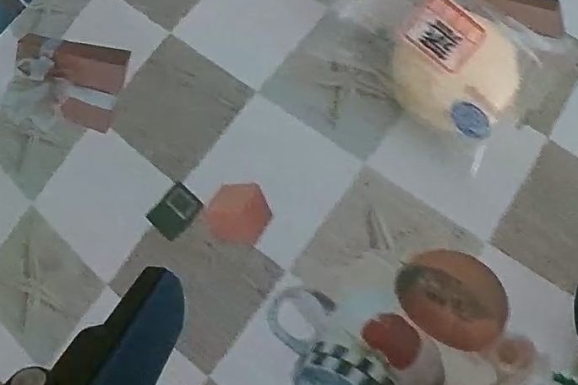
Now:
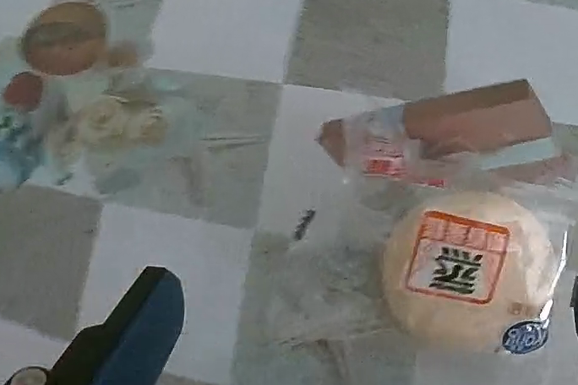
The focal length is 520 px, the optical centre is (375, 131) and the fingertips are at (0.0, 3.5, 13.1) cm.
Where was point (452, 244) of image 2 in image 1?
[444, 20]
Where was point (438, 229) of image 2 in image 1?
[438, 6]
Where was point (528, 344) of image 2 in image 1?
[470, 128]
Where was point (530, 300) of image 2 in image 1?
[484, 92]
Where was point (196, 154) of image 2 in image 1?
out of view
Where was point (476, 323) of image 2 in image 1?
[439, 85]
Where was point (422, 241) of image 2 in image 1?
[426, 9]
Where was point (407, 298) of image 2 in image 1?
[402, 39]
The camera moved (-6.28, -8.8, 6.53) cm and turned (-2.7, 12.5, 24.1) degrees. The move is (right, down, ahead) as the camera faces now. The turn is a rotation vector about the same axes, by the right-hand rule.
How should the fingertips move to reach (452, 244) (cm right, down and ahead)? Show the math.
Match in image 1: (444, 20)
Lens distortion: small
Without the rotation = (444, 20) rotated by (2.7, -12.5, -24.1) degrees = (276, -1)
Shift in y = -1 - 244 = -245 px
Pixels from centre = -1 - 131 = -132 px
Depth = (focal length · move down - pixels from centre · move ahead) / shift = (520 · (-8.8) - (-132) · 6.53) / (-245) = (-4576 - (-861.96)) / (-245) = -3714.04 / (-245) = 15.2 cm
Right of the camera = (x - centre x) · depth / focal length = (452 - 375) · 15.2 / 520 = 2.3 cm
Down from the camera = (y - centre y) · depth / focal length = (244 - 131) · 15.2 / 520 = 3.3 cm
From the fingertips = (right, down, depth) - fingertips = (2.3, 3.3, 15.2) - (0.0, 3.5, 13.1) = (2.3, -0.2, 2.1) cm
Between the fingers? no
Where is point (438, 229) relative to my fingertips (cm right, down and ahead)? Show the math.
Match in image 1: (438, 6)
Lens distortion: small
Without the rotation = (438, 6) rotated by (2.7, -12.5, -24.1) degrees = (264, -12)
Shift in y = -12 - 229 = -241 px
Pixels from centre = -12 - 131 = -143 px
Depth = (focal length · move down - pixels from centre · move ahead) / shift = (520 · (-8.8) - (-143) · 6.53) / (-241) = (-4576 - (-933.79)) / (-241) = -3642.21 / (-241) = 15.1 cm
Right of the camera = (x - centre x) · depth / focal length = (438 - 375) · 15.1 / 520 = 1.8 cm
Down from the camera = (y - centre y) · depth / focal length = (229 - 131) · 15.1 / 520 = 2.8 cm
From the fingertips = (right, down, depth) - fingertips = (1.8, 2.8, 15.1) - (0.0, 3.5, 13.1) = (1.8, -0.7, 2.0) cm
Between the fingers? no
